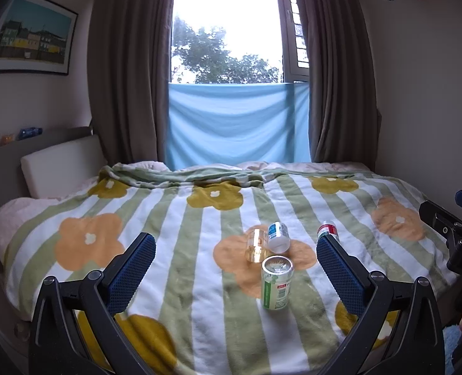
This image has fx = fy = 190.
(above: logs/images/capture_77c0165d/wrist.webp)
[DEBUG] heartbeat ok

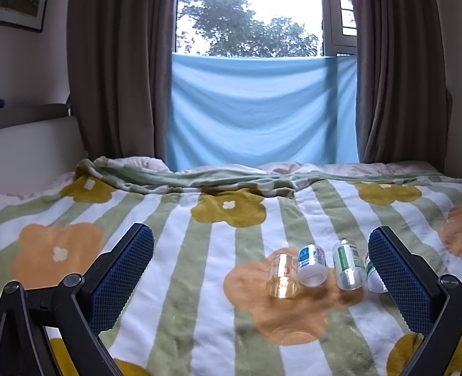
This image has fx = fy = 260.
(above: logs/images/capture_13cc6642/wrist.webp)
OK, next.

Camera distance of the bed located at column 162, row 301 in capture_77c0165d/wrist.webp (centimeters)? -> approximately 35.2 cm
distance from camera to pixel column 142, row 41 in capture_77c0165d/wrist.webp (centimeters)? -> approximately 86.4 cm
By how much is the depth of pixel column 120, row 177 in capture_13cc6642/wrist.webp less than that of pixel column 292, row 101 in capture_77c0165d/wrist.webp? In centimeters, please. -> 33.7 cm
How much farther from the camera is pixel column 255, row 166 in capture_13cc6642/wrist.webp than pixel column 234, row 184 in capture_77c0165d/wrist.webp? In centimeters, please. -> 49.5 cm
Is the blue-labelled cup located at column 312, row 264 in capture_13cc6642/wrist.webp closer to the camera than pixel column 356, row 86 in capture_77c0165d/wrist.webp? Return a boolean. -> true
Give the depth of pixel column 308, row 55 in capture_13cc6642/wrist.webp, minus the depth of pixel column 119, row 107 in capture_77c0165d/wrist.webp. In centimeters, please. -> 22.6 cm
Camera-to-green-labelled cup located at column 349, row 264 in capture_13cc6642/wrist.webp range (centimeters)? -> approximately 44.1 cm
